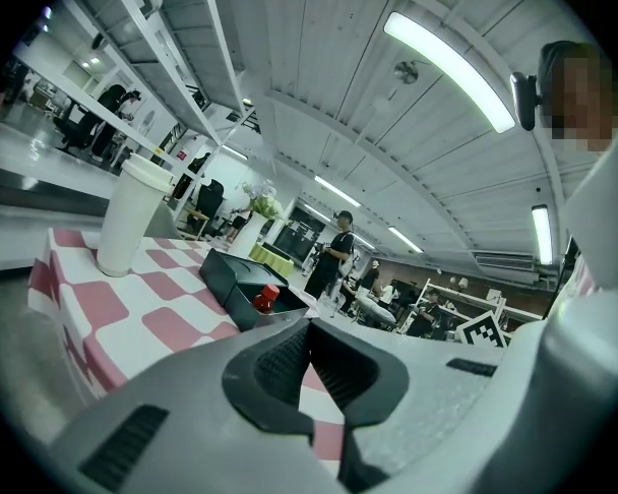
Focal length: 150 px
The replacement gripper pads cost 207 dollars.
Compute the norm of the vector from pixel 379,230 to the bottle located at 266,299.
15.3 feet
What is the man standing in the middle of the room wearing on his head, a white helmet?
No, a dark cap.
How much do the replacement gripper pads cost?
207 dollars
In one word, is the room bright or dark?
Bright
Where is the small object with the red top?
It is in the dark open box on the table.
